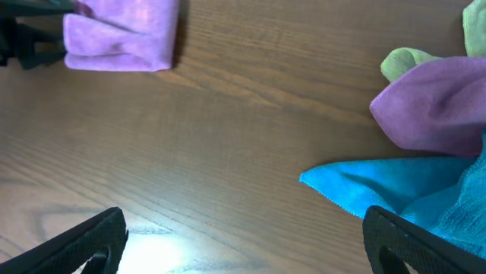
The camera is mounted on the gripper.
To center on the purple cloth located at (x=118, y=30), the arm must translate left.
To center on the lime-green cloth located at (x=405, y=57), the arm must translate right.
To center on the blue cloth located at (x=429, y=189), the arm must translate right.
The camera sees the blue cloth located at (x=429, y=189) at a depth of 256 millimeters.
Only counting the approach direction, the purple cloth located at (x=118, y=30) is forward of the fingertip plane by 283 millimeters.
Measured along the approach axis, the fingertips are short of the lime-green cloth located at (x=405, y=57) by 233 millimeters.
In the wrist view, the vertical jog that puts the tool tip in line with the purple cloth located at (x=118, y=30) is 63 millimeters up.
